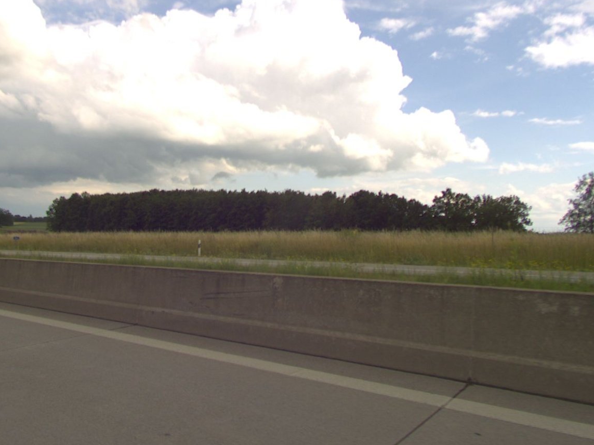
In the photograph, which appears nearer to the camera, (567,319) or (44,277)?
(567,319)

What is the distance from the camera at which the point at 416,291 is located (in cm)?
571

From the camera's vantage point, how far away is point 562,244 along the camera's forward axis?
2675 cm

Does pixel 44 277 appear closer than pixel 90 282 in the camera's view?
No

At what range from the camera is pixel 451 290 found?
5523 mm

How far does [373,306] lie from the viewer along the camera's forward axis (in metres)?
5.90

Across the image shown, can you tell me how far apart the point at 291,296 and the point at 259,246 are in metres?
28.3

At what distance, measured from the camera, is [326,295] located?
20.3 feet

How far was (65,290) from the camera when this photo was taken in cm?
908

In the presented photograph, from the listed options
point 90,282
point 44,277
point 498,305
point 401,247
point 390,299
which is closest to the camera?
point 498,305

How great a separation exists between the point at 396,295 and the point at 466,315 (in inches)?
28.6

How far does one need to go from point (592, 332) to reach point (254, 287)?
3598mm

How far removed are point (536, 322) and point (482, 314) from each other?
448mm

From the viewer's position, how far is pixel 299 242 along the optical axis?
3477 cm

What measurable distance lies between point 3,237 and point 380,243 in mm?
44212

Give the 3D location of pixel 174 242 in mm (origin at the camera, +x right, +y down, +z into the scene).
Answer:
(-9620, 1525, 39701)

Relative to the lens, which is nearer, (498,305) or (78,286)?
(498,305)

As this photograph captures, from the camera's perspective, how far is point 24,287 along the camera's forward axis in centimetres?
976

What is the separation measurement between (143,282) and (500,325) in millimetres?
5071

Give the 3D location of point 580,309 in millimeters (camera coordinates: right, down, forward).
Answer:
(2404, 734, 4917)

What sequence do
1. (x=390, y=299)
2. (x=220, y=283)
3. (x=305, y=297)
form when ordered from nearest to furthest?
(x=390, y=299) < (x=305, y=297) < (x=220, y=283)

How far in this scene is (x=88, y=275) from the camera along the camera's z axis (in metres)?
8.75

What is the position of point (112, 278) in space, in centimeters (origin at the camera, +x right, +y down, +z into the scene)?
(-311, 92, 840)
